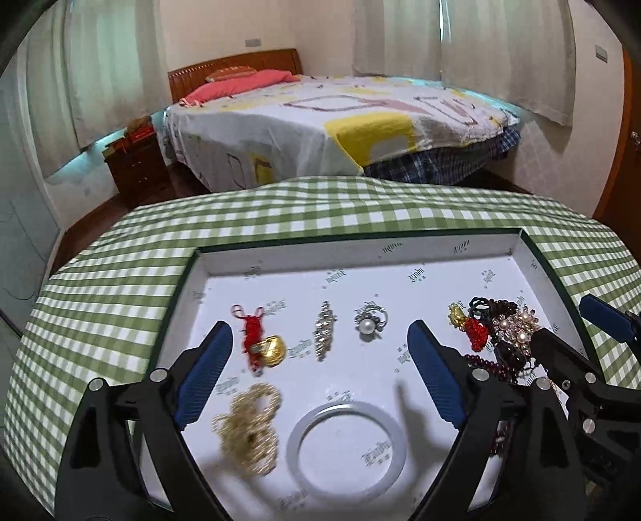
Question: Please report the distance between the lens and the dark wooden nightstand located at (136, 164).
a. 230.1 centimeters b. 82.0 centimeters c. 49.0 centimeters d. 137.4 centimeters
Answer: d

Question: Which of the white tray located at (224, 273) and the red-knot gold charm located at (263, 345) is at the front, depth-wise?
a. the white tray b. the red-knot gold charm
Answer: b

Question: In this picture, how far from the camera is the crystal brooch located at (323, 336)?
a. 29.9 centimeters b. 5.7 centimeters c. 9.9 centimeters d. 17.2 centimeters
Answer: d

